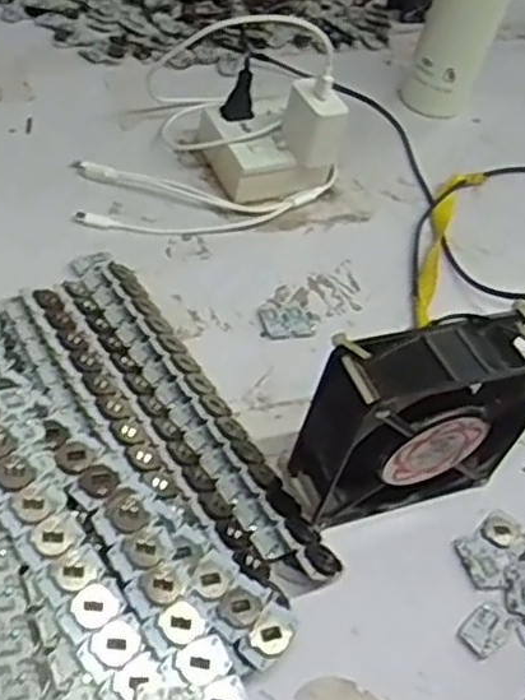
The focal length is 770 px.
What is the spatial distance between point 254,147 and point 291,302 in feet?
0.466

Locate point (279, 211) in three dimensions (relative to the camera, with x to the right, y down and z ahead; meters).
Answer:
(0.014, -0.113, 0.620)

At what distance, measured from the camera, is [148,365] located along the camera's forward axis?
486 millimetres

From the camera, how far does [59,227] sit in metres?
0.568

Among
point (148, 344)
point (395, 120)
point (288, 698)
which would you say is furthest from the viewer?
point (395, 120)

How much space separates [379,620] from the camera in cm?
42.0

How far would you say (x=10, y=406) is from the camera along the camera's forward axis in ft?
1.289

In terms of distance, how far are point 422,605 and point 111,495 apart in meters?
0.174

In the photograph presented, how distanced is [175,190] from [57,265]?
12.7 centimetres

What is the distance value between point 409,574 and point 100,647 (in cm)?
17.5

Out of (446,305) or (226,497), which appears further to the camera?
(446,305)

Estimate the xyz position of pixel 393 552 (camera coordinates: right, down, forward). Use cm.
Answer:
(7.0, 10.9, 44.2)

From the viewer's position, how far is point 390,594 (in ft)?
1.402

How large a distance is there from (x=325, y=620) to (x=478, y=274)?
1.002 ft

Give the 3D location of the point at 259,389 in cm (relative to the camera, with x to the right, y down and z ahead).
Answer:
(-0.3, 2.5, 50.5)

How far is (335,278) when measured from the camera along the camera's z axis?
1.907 feet

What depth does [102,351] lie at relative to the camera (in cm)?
47.4

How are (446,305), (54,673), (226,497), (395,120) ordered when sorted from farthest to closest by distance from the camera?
1. (395,120)
2. (446,305)
3. (226,497)
4. (54,673)

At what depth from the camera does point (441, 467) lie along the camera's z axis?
0.443m

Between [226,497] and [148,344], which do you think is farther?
[148,344]

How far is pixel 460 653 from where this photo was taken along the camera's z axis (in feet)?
1.373

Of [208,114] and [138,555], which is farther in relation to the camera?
[208,114]

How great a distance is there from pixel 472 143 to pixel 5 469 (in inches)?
22.34
